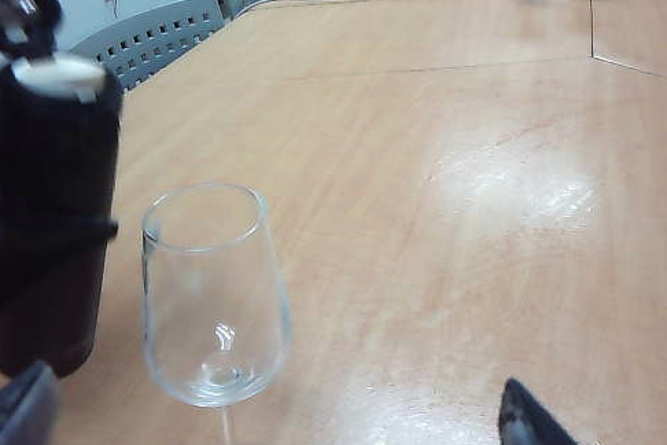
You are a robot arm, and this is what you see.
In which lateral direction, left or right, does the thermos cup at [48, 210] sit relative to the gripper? left
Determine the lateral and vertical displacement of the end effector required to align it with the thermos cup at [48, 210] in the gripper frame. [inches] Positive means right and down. -5.7, 4.9
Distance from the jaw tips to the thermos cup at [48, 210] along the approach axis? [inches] 7.8
